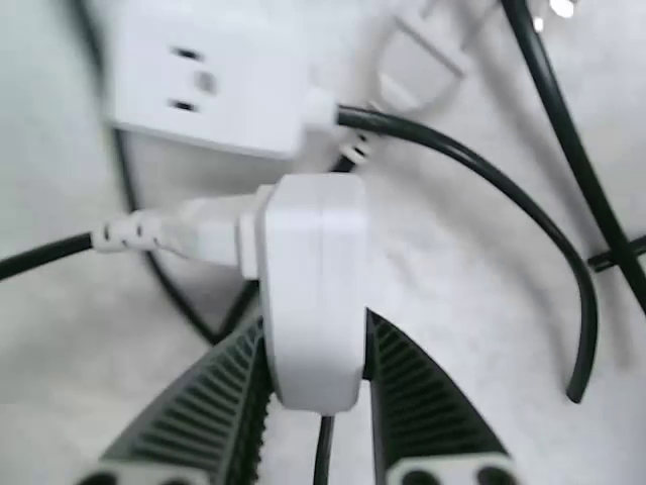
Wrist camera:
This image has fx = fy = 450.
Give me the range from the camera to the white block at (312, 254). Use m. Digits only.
0.091
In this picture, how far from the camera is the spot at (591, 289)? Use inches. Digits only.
5.2
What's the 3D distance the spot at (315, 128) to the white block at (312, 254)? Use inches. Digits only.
1.8
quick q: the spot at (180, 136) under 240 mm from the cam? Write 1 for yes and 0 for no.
1
